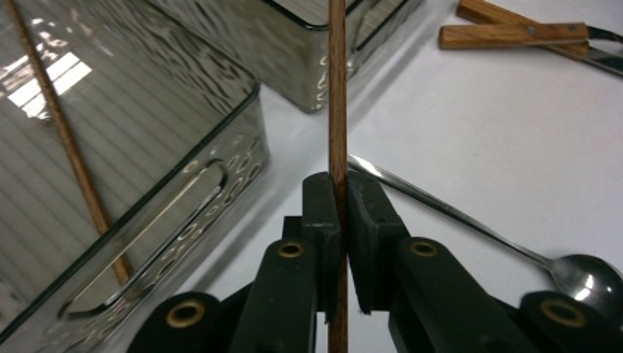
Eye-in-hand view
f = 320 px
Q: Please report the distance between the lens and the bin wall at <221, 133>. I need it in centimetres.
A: 12.9
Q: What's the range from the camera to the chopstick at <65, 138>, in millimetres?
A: 198
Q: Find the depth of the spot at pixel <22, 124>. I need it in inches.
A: 8.2
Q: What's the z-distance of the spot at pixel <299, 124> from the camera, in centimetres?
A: 21.5
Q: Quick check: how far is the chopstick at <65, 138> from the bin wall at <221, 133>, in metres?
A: 0.136
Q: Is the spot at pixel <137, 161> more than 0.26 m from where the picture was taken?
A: No.
